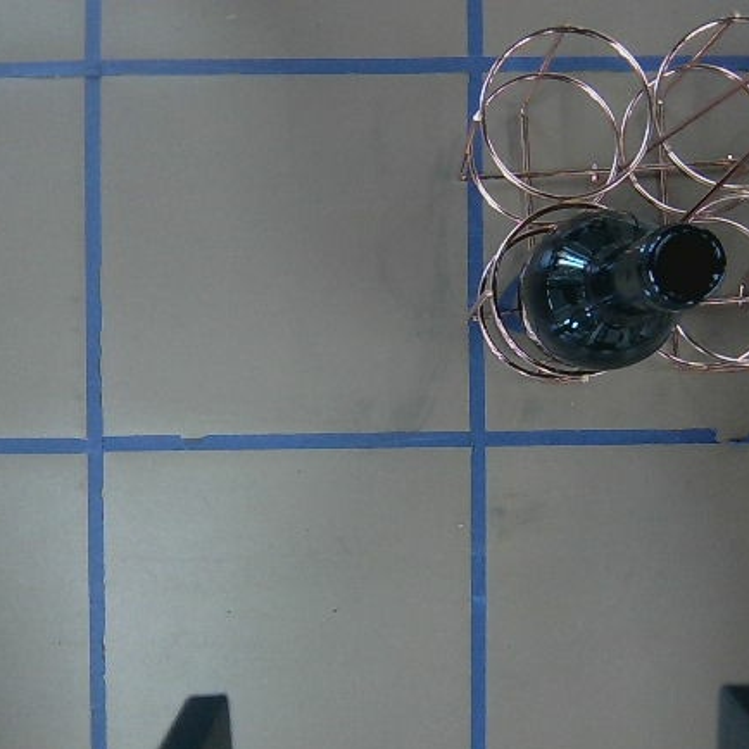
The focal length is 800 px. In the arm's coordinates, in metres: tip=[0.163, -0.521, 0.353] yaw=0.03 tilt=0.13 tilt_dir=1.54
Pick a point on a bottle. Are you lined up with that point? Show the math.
Bottle: pixel (606, 283)
Spot straight below the gripper: (427, 525)
Offset right in the picture ≈ 0.067 m
Offset up in the picture ≈ 0.114 m
Picture right, in the arm's axes = (cos(yaw), sin(yaw)) = (cos(0.03), sin(0.03)) = (1.000, 0.030)
Picture up, in the arm's axes = (-sin(yaw), cos(yaw)) = (-0.030, 1.000)
Move = offset right × picture right + offset up × picture up = 0.067 × (1.000, 0.030) + 0.114 × (-0.030, 1.000) = (0.064, 0.116) m
Target = tip + move = (0.163, -0.521) + (0.064, 0.116) = (0.227, -0.405) m
Length of the move = √(0.064² + 0.116²) = 0.132 m
Lined up (within 0.02 m)? 0.132 ≥ 0.02, so no
